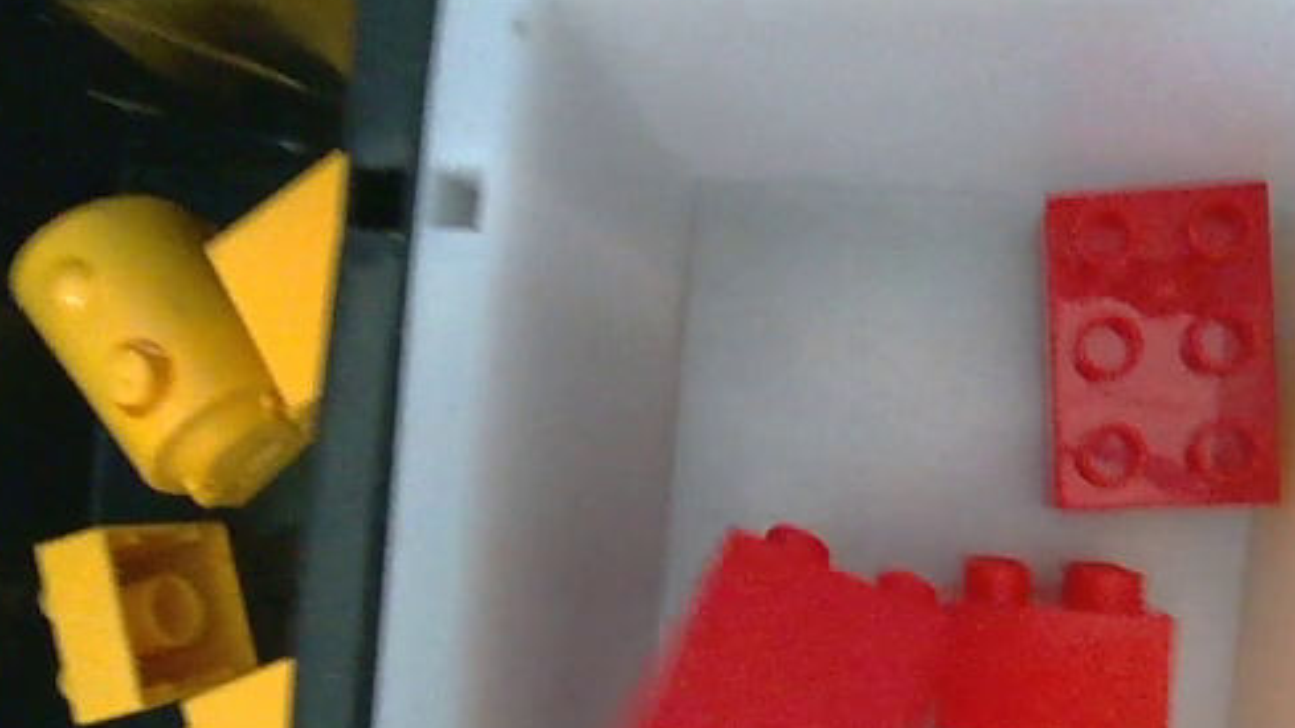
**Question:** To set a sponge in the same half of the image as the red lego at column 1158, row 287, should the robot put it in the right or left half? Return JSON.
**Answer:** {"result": "right"}

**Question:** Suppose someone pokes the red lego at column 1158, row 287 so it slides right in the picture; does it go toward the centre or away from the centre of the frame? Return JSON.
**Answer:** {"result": "away from the centre"}

